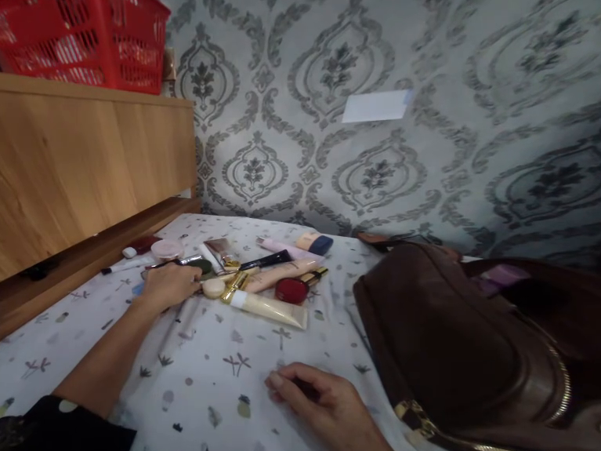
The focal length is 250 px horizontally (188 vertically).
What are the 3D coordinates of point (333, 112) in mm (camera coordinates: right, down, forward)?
(70, -390, 773)

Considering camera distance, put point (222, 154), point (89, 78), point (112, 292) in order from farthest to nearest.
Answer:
point (222, 154), point (89, 78), point (112, 292)

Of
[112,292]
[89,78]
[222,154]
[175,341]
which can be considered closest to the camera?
[175,341]

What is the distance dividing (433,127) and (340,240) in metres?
0.421

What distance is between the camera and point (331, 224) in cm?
96.6

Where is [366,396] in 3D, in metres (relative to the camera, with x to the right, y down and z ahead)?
(0.074, 0.265, 0.323)

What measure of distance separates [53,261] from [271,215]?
2.302 ft

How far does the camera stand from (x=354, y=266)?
1.994ft

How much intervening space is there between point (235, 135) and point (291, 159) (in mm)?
200

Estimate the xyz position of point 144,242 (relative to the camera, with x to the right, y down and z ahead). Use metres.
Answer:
(-0.374, 0.050, 0.530)

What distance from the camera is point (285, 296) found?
0.446 m

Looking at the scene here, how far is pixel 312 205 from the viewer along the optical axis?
0.919 m

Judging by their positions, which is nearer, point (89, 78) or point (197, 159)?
point (89, 78)

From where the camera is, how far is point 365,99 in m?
0.762

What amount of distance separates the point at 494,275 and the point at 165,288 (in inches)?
18.30

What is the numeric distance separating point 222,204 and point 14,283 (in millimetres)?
701

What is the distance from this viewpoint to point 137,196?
20.61 inches

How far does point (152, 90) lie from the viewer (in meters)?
0.541

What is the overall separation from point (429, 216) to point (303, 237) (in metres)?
0.490

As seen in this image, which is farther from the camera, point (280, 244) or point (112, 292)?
point (280, 244)

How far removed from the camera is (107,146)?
0.405 m

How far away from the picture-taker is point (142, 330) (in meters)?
0.248

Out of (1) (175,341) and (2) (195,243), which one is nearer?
(1) (175,341)
